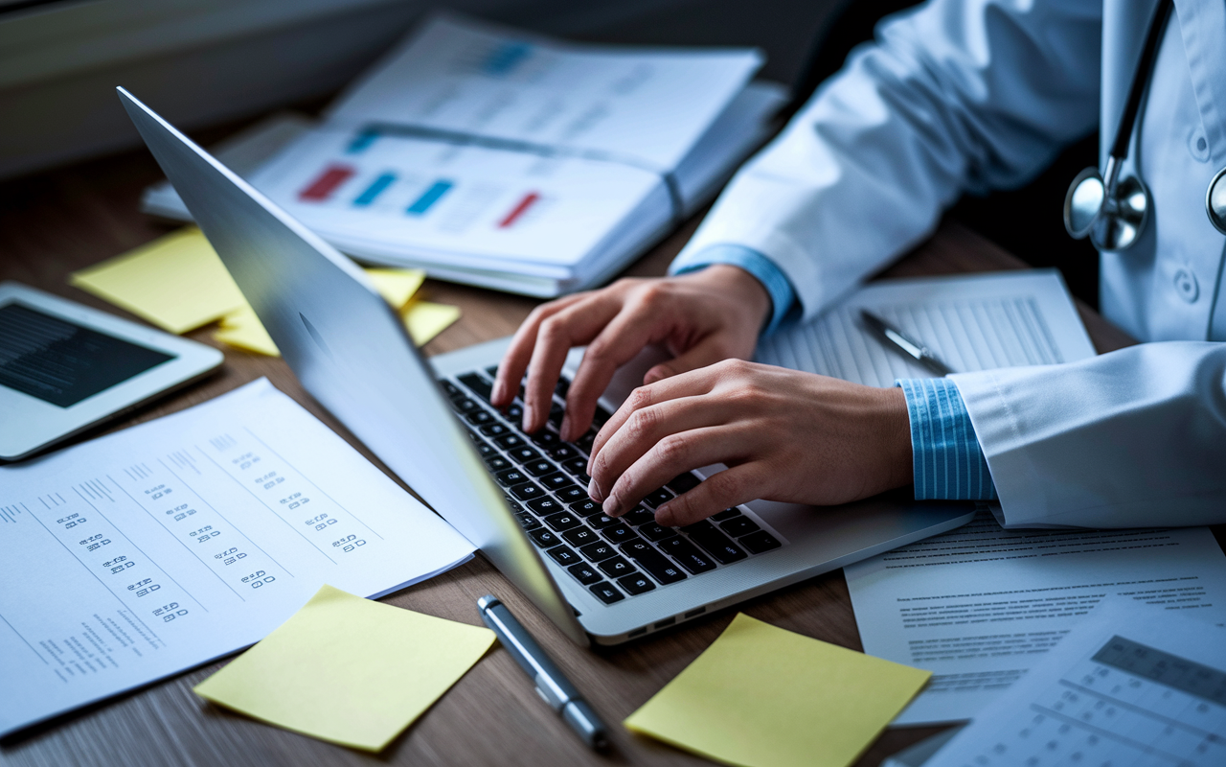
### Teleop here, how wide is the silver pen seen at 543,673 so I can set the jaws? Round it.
~1 cm.

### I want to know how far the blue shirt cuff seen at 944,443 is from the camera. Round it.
~61 cm.

